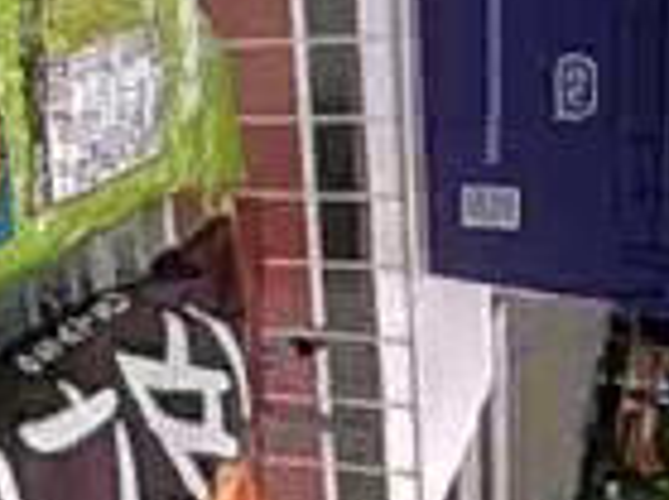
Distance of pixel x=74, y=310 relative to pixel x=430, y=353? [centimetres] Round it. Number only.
112

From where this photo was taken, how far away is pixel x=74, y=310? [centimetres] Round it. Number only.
30

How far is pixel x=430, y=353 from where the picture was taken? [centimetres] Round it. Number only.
139

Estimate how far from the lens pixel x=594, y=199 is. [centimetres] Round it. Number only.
119

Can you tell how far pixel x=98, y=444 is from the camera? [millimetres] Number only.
263

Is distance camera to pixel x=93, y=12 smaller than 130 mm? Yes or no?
no

